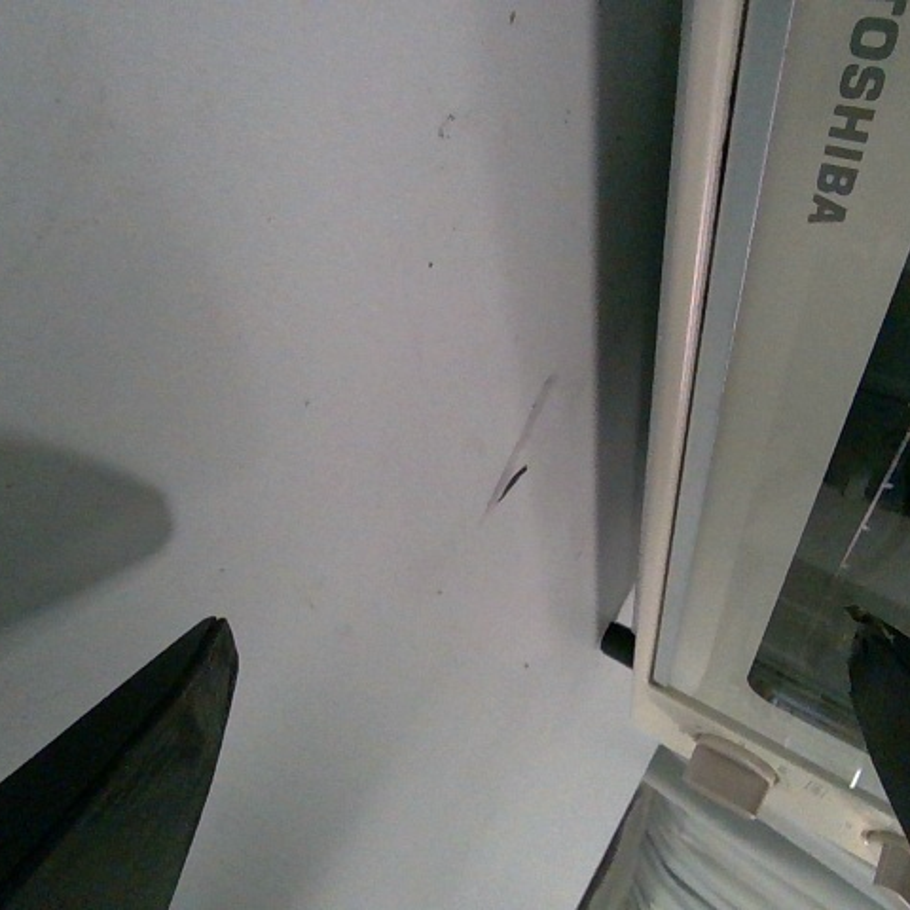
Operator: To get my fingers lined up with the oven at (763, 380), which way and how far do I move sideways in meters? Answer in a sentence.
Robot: With respect to the gripper tips, the lateral displacement of the oven at (763, 380) is 0.058 m right.
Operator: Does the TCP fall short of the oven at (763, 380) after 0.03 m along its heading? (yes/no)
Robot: Yes.
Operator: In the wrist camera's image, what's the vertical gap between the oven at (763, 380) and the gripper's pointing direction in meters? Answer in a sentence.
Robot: Relative to where the jaws point in the wrist view, the oven at (763, 380) is 0.003 m up.
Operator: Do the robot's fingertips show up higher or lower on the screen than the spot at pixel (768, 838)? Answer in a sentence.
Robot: The robot's fingertips are higher in the image.
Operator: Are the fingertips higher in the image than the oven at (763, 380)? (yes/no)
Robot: No.
